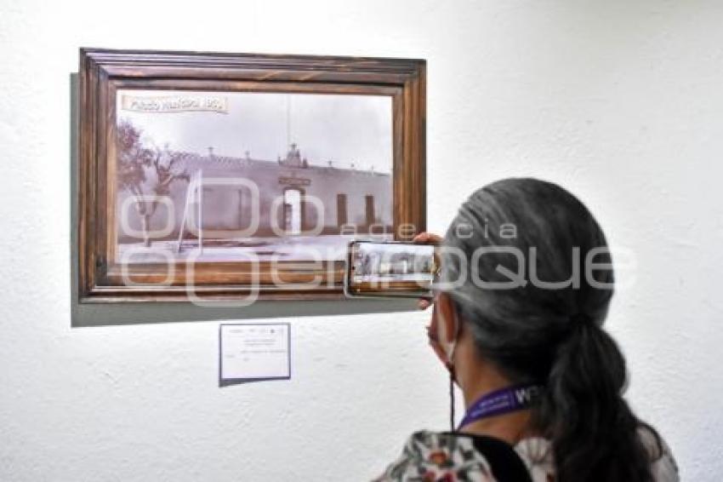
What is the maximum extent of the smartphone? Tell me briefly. Along its longest axis, the smartphone measures 15 centimetres.
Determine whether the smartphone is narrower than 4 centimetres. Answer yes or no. No.
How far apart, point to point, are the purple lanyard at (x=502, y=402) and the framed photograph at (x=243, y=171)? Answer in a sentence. As the crow flies, the purple lanyard at (x=502, y=402) to the framed photograph at (x=243, y=171) is 75 centimetres.
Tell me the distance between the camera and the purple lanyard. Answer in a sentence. From the viewpoint of this photo, the purple lanyard is 111 centimetres away.
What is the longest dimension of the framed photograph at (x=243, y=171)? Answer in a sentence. Measured along its longest side, the framed photograph at (x=243, y=171) is about 63 centimetres.
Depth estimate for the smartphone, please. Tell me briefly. The camera is separated from the smartphone by 151 centimetres.
